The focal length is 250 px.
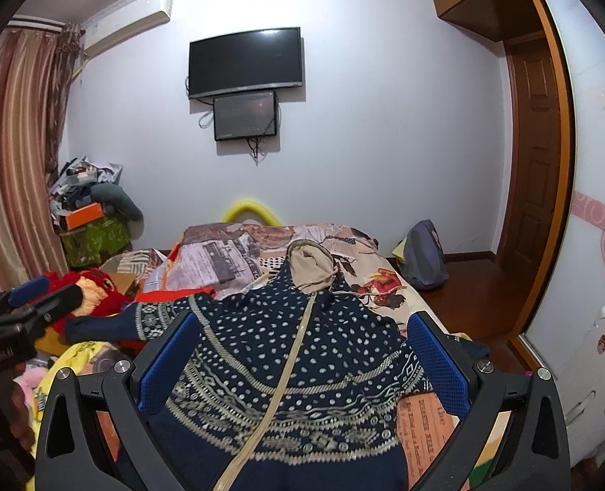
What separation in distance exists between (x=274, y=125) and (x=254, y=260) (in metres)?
0.917

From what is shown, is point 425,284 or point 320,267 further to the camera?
point 425,284

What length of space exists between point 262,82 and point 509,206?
208.1 centimetres

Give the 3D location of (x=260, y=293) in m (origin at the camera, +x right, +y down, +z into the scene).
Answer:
(-0.101, 0.115, 0.579)

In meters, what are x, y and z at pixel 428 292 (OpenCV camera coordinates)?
(0.831, 0.307, 1.450)

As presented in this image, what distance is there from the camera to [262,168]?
149.4 cm

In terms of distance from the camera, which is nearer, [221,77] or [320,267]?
[320,267]

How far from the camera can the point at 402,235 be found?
1698 mm

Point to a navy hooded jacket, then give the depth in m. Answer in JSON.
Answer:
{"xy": [293, 352], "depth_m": 0.433}

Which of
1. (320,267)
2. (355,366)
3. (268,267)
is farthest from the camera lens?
(268,267)

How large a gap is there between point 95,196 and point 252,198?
1098 millimetres

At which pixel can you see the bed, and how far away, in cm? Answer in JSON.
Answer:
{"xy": [381, 288], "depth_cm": 68.2}

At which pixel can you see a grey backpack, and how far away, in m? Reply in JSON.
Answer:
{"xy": [425, 257], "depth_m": 1.474}

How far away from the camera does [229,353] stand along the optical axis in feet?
1.347

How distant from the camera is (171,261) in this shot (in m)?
0.727

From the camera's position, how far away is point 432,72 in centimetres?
122.3

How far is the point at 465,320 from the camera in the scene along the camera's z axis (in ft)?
3.812

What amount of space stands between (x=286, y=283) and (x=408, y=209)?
51.77 inches

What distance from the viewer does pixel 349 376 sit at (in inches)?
14.85

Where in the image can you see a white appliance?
[596, 380]

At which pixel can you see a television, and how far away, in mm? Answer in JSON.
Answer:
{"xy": [245, 61], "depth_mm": 1146}

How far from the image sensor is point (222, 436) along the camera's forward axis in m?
0.228
